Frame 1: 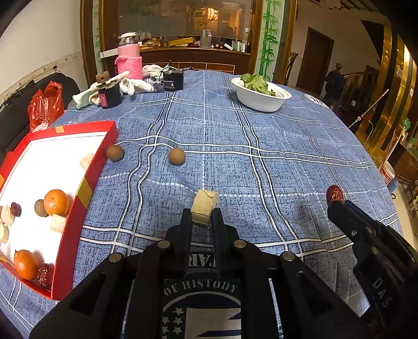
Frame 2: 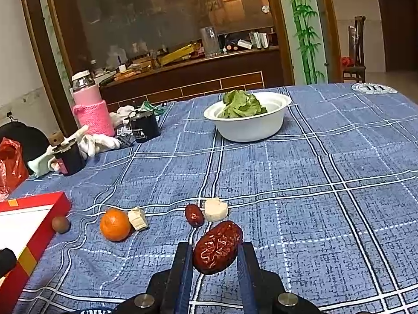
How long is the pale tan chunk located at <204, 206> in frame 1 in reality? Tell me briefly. Around 1.1 inches long.
